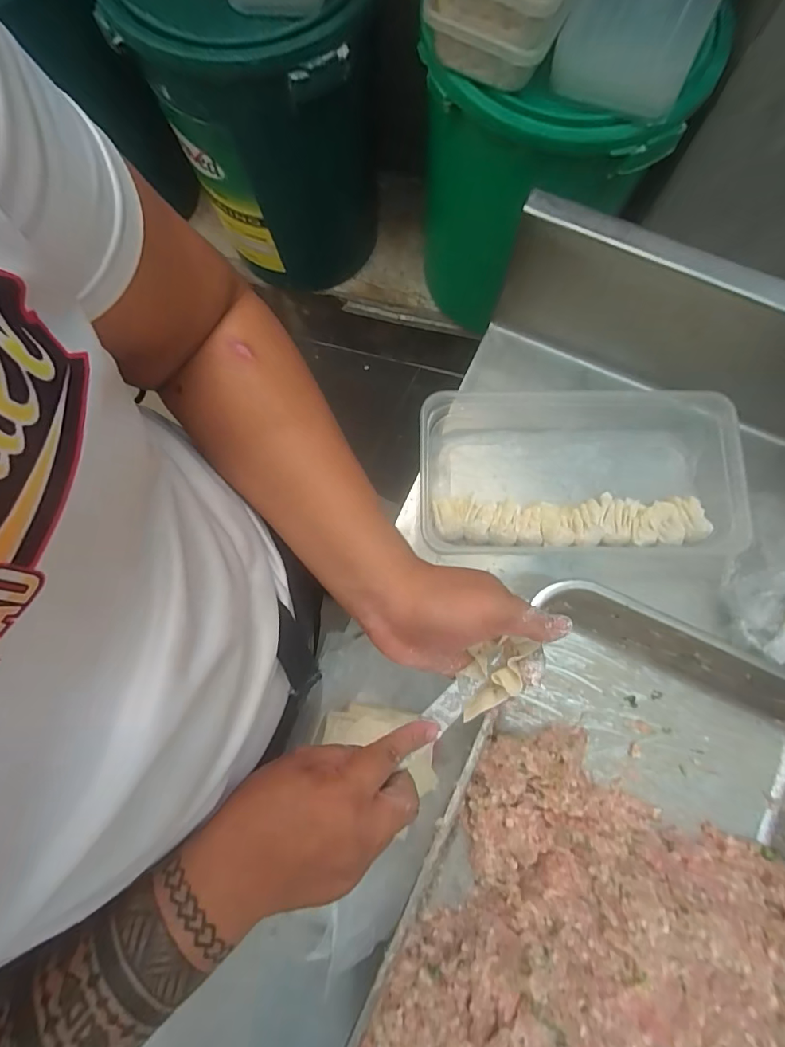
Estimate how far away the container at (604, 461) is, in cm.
48.7
